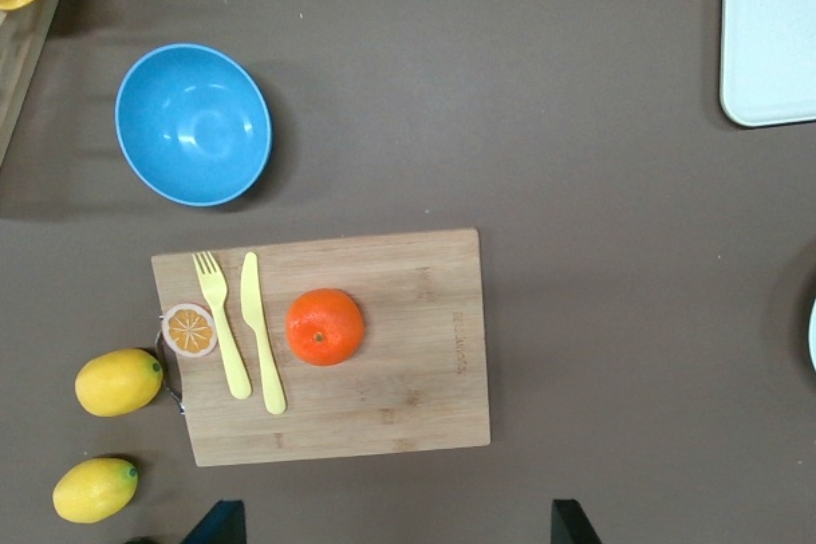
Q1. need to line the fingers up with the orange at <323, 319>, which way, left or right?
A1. left

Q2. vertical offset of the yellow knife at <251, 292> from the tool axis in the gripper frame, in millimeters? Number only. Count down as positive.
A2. -53

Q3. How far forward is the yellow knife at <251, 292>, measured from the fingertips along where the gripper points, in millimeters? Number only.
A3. 370

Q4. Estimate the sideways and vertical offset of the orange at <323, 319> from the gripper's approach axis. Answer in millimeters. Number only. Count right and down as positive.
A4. -92, -30

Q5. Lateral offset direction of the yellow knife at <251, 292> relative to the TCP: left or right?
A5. left

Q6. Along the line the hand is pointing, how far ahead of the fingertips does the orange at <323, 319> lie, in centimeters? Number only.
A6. 32.1

